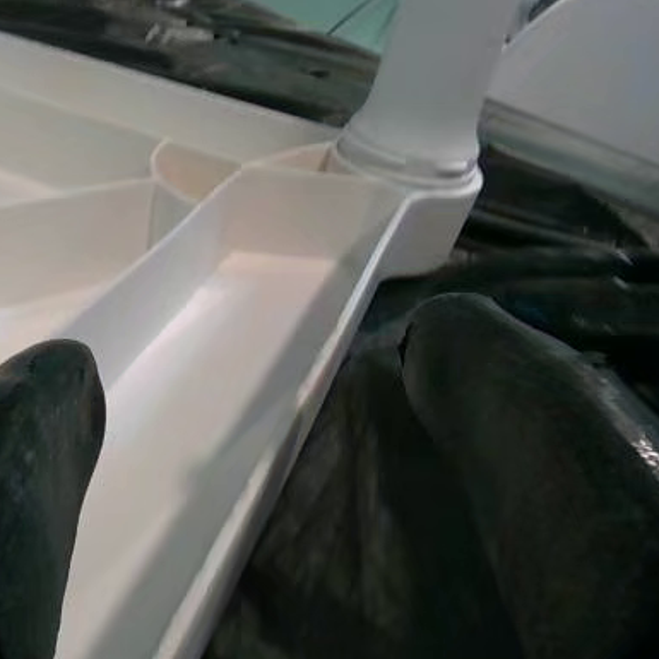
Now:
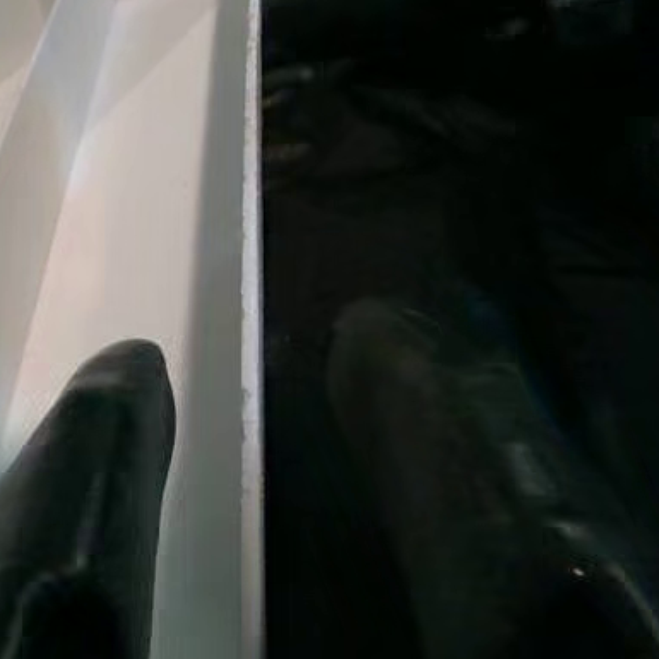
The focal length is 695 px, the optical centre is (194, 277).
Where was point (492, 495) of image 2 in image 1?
on the gripper
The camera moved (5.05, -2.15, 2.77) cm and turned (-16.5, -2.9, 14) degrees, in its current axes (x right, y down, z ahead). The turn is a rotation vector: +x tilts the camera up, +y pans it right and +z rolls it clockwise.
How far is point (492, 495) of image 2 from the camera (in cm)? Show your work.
Same point in image 1: it moves with the camera, so can't triangulate
Depth ≈ 6.0 cm
